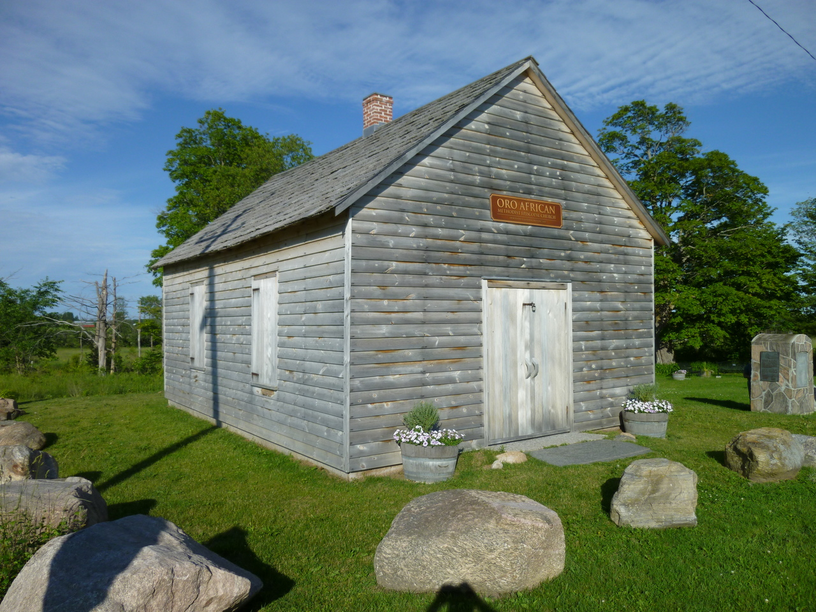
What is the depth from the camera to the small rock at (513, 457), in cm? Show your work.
Edges: (495, 457), (527, 457)
Actual span parallel to the image plane ≈ 38.9 cm
Span in the image = 527 - 495 = 32 px
Focal length ≈ 590 px
Distance from the camera = focal length · actual span / span in the image = 590 · 38.9 / 32 = 717.2 cm
